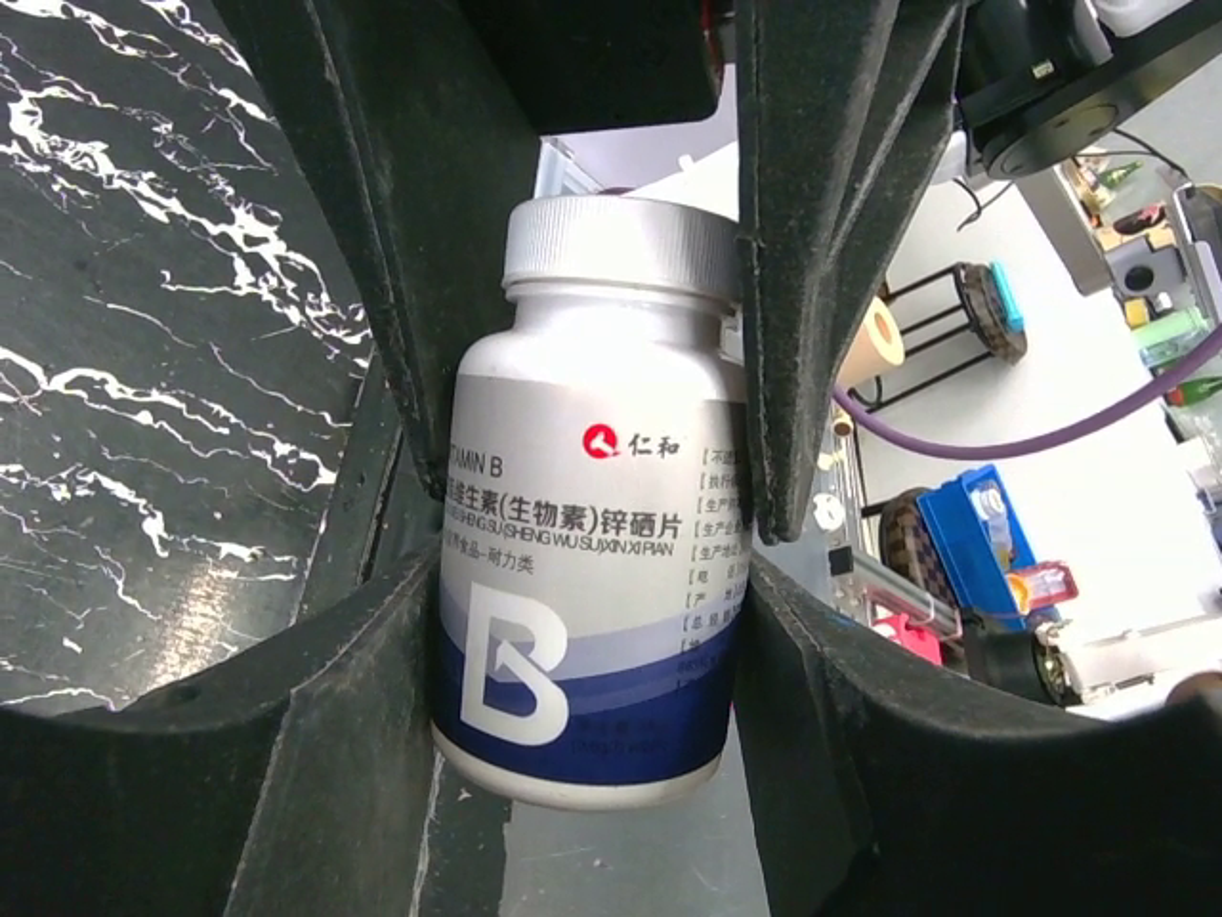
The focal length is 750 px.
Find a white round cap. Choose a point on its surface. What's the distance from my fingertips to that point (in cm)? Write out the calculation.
Where the fingertips would meet: at (587, 556), depth ≈ 14.9 cm
White round cap: at (592, 237), depth ≈ 10.4 cm
Ahead = object depth - fingertip depth = 10.4 - 14.9 = -4.5 cm
Right of the fingertips ≈ 0.1 cm
Down from the fingertips ≈ -5.0 cm
Total distance = √(ahead² + right² + down²) = √((-4.5)² + 0.1² + (-5.0)²) = 6.7 cm
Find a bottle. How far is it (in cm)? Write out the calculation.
Pixel: (596, 535)
Opposite edges: (579, 809), (618, 197)
Apparent span = √((618 - 579)² + (809 - 197)²) = 613 px
Physical span ≈ 8.5 cm
Depth = focal length × physical span / apparent span = 750 × 8.5 / 613 = 10.4 cm
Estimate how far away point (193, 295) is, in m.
0.414
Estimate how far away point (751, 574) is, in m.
0.124
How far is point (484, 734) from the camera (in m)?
0.108
